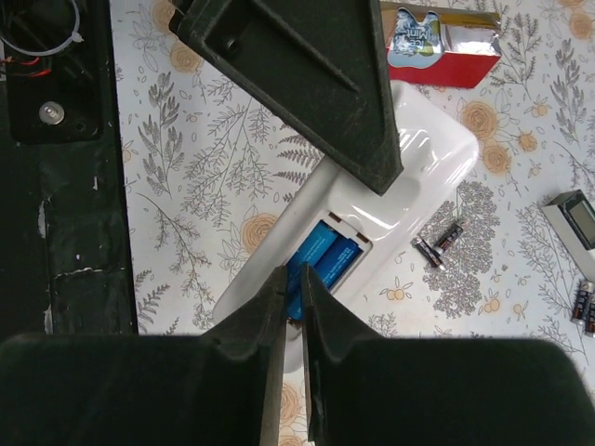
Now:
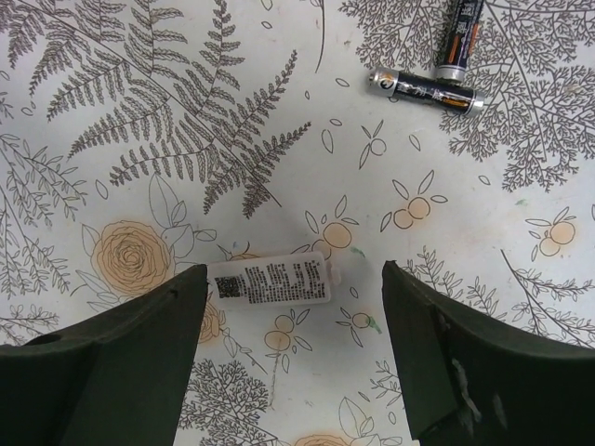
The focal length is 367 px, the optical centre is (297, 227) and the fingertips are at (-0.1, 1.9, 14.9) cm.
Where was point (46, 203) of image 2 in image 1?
[245, 184]
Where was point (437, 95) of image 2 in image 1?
[430, 255]
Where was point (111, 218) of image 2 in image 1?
[269, 211]
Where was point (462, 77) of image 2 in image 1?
[441, 255]
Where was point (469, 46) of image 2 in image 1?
[448, 246]
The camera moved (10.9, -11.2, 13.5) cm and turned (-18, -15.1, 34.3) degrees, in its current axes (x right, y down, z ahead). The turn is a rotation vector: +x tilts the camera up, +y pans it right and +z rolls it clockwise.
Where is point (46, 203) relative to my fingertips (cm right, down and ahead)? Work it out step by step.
Match in image 1: (245, 184)
Lens distortion: small
With the camera's turn undone = (245, 184) rotated by (18, 15.1, -34.3) degrees = (285, 78)
Parallax in x = 285 - 46 = 239 px
Pixels from centre = 285 - 297 = -12 px
Depth = (focal length × move right - pixels from centre × move ahead) / parallax = (367 × 10.9 - (-12) × 13.5) / 239 = (4000.3 - (-162)) / 239 = 4162.3 / 239 = 17.4 cm
Right of the camera ≈ -12.1 cm
Down from the camera ≈ -1.1 cm
From the fingertips = (right, down, depth) - fingertips = (-12.1, -1.1, 17.4) - (-0.1, 1.9, 14.9) = (-12.0, -3.0, 2.5) cm
Would closing now pinch that exact spot? no
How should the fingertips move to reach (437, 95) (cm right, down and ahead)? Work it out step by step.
Match in image 1: (430, 255)
Lens distortion: small
With the camera's turn undone = (430, 255) rotated by (18, 15.1, -34.3) degrees = (515, 8)
Parallax in y = 8 - 95 = -87 px
Pixels from centre = 8 - 227 = -219 px
Depth = (focal length × move down - pixels from centre × move ahead) / parallax = (367 × (-11.2) - (-219) × 13.5) / (-87) = (-4110.4 - (-2956.5)) / (-87) = -1153.9 / (-87) = 13.3 cm
Right of the camera = (x - centre x) × depth / focal length = (437 - 297) × 13.3 / 367 = 5.1 cm
Down from the camera = (y - centre y) × depth / focal length = (95 - 227) × 13.3 / 367 = -4.8 cm
From the fingertips = (right, down, depth) - fingertips = (5.1, -4.8, 13.3) - (-0.1, 1.9, 14.9) = (5.2, -6.7, -1.6) cm
Would closing now pinch that exact spot? no
